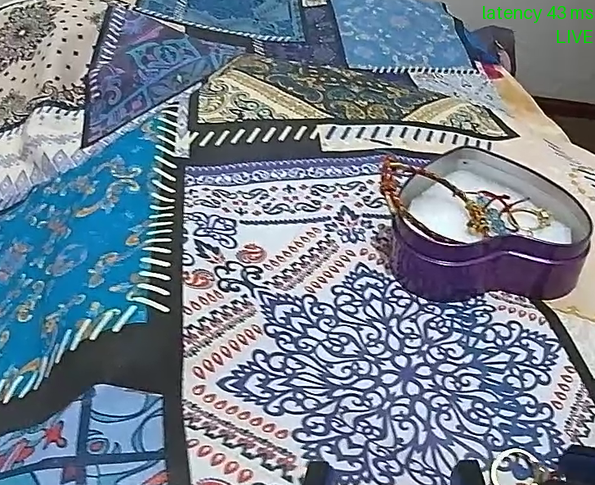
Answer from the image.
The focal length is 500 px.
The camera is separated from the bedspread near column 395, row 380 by 19.0 cm.
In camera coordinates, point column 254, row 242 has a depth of 25.6 cm.
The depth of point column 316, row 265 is 24.9 cm.
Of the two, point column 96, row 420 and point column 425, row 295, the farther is point column 425, row 295.
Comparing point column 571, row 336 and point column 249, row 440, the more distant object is point column 571, row 336.
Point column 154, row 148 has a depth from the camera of 30.1 cm.
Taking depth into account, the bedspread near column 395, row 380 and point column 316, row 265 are 7.8 cm apart.
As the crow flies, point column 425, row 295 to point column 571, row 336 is 7.2 cm.
